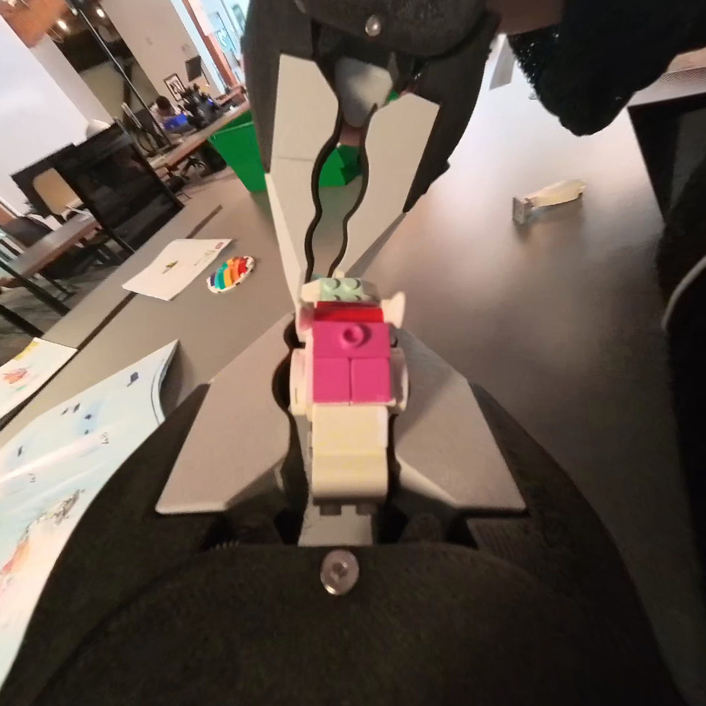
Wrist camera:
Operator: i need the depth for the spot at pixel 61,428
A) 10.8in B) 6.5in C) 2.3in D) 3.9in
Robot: A) 10.8in
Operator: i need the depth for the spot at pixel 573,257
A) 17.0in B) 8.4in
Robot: B) 8.4in
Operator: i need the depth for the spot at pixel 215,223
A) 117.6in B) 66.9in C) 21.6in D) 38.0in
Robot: C) 21.6in
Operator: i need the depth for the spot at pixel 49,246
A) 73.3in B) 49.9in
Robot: A) 73.3in
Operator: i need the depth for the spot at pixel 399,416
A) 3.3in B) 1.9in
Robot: A) 3.3in
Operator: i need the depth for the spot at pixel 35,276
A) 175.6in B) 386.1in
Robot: A) 175.6in
